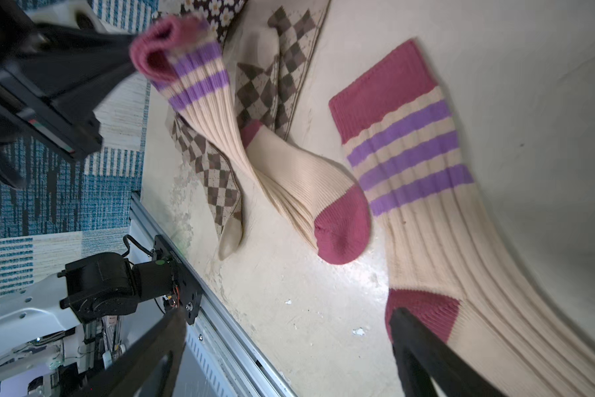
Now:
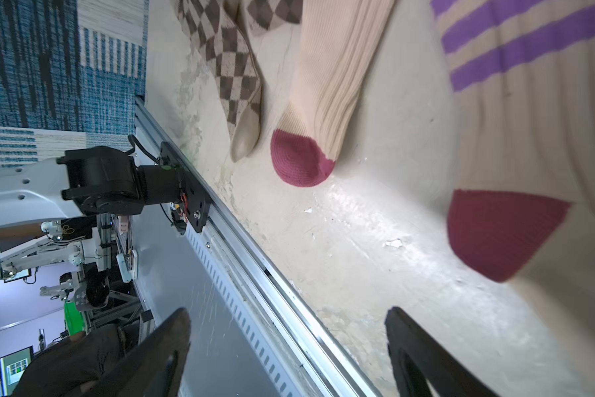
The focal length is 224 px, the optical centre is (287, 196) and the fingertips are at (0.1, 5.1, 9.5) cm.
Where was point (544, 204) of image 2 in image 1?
[444, 301]
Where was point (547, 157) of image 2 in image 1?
[437, 266]
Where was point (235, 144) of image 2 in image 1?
[221, 246]
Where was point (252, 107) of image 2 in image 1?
[234, 215]
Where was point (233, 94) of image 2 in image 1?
[219, 201]
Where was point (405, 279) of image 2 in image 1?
[372, 365]
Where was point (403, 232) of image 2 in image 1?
[363, 322]
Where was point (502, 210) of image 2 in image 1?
[418, 308]
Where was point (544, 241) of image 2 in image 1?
[450, 332]
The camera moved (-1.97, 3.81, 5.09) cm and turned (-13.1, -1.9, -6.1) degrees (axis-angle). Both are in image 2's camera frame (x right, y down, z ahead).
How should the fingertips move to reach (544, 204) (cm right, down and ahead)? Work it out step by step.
In image 1: (444, 301)
Lens distortion: small
Without the rotation = (444, 301) rotated by (13.1, 1.9, 6.1) degrees = (433, 260)
Parallax in x = 433 − 544 = -111 px
Pixels from centre = 433 − 287 = 146 px
Depth = (focal length × move right − pixels from centre × move ahead) ÷ parallax = (224 × (-1.97) − 146 × 5.09) ÷ (-111) = (-441.28 − 743.14) ÷ (-111) = -1184.42 ÷ (-111) = 10.7 cm
Right of the camera = (x − centre x) × depth ÷ focal length = (544 − 287) × 10.7 ÷ 224 = 12.3 cm
Down from the camera = (y − centre y) × depth ÷ focal length = (204 − 196) × 10.7 ÷ 224 = 0.4 cm
Offset = (right, down, depth) − fingertips = (12.3, 0.4, 10.7) − (0.1, 5.1, 9.5) = (12.2, -4.7, 1.2) cm
Between the fingers? no
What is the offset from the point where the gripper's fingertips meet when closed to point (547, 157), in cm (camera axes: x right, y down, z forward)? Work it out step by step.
In image 1: (437, 266)
Lens distortion: small
Without the rotation = (437, 266) rotated by (13.1, 1.9, 6.1) degrees = (434, 229)
Parallax in x = 434 − 547 = -113 px
Pixels from centre = 434 − 287 = 147 px
Depth = (focal length × move right − pixels from centre × move ahead) ÷ parallax = (224 × (-1.97) − 147 × 5.09) ÷ (-113) = (-441.28 − 748.23) ÷ (-113) = -1189.51 ÷ (-113) = 10.5 cm
Right of the camera = (x − centre x) × depth ÷ focal length = (547 − 287) × 10.5 ÷ 224 = 12.2 cm
Down from the camera = (y − centre y) × depth ÷ focal length = (157 − 196) × 10.5 ÷ 224 = -1.8 cm
Offset = (right, down, depth) − fingertips = (12.2, -1.8, 10.5) − (0.1, 5.1, 9.5) = (12.1, -6.9, 1.0) cm
Between the fingers? no
